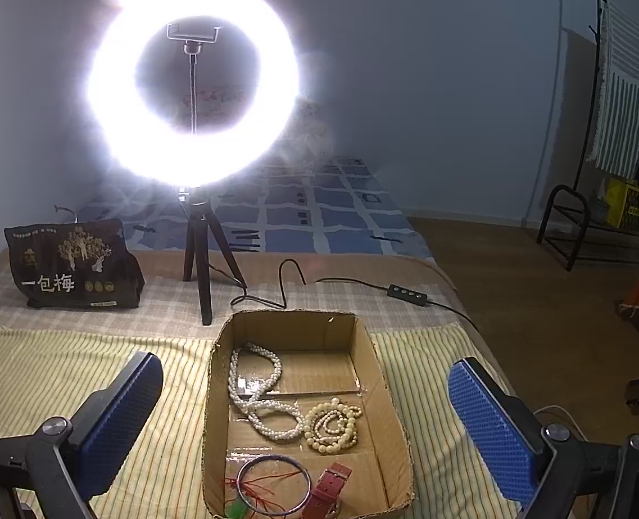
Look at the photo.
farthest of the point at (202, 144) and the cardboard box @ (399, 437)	The point at (202, 144)
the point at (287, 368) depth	0.419 meters
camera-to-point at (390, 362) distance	0.446 meters
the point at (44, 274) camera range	0.434 meters
